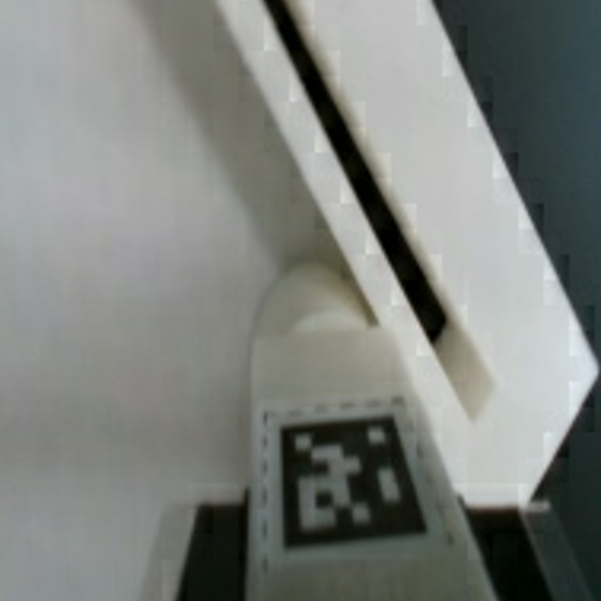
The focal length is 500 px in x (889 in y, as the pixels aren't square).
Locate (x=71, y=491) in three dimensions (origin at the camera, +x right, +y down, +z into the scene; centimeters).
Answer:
(-6.2, 2.9, 13.9)

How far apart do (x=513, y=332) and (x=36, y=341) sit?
0.119m

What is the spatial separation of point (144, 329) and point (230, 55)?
4.6 cm

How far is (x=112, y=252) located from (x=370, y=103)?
0.070m

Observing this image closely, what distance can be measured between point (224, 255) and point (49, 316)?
4.5 centimetres

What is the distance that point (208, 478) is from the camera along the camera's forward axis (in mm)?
143

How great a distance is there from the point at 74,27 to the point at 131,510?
7.3cm

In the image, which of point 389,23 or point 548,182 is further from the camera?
point 548,182

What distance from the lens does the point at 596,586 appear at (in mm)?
168

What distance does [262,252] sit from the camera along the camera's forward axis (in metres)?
0.135

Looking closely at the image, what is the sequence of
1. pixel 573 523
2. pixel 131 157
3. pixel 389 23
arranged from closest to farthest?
pixel 389 23
pixel 131 157
pixel 573 523

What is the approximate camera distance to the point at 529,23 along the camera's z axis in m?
0.136

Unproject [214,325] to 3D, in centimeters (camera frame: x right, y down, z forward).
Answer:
(-2.3, 0.4, 13.6)

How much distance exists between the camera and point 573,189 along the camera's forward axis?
14.5 centimetres

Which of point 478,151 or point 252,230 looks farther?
point 252,230

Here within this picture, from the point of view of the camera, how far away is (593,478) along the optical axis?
162 millimetres

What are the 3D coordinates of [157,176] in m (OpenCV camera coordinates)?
(-0.036, -0.018, 0.129)

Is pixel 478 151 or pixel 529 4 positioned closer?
pixel 478 151

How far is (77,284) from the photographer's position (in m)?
0.131

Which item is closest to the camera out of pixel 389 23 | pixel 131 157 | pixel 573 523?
pixel 389 23

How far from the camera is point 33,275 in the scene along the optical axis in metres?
0.129

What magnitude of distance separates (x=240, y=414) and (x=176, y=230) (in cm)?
3.4

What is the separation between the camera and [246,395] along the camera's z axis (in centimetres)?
14.1
